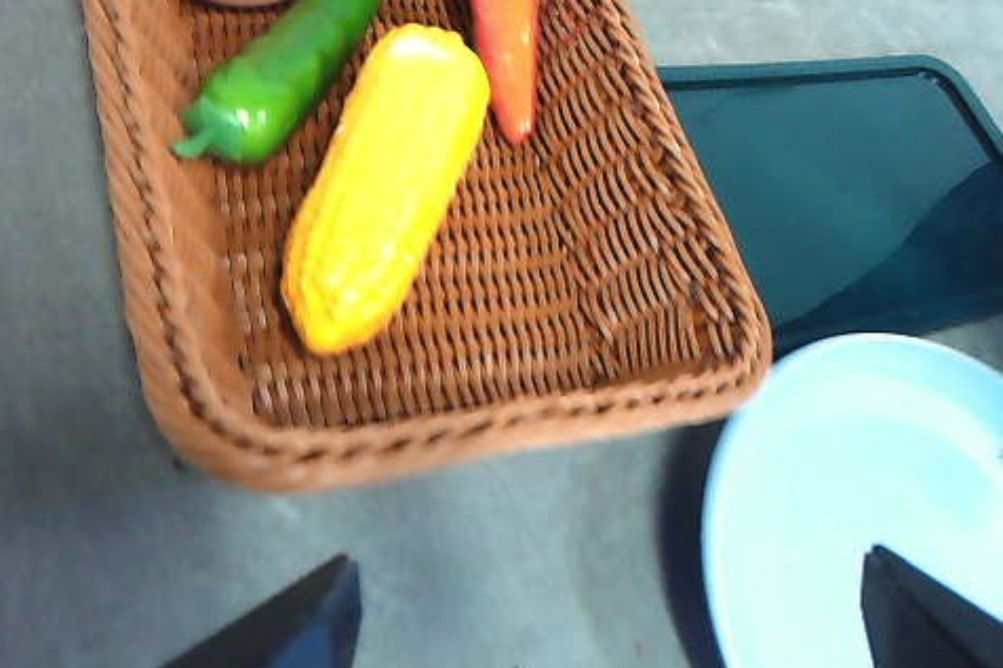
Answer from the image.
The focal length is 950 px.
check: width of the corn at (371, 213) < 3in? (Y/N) Y
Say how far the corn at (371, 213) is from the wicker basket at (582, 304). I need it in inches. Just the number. 3.9
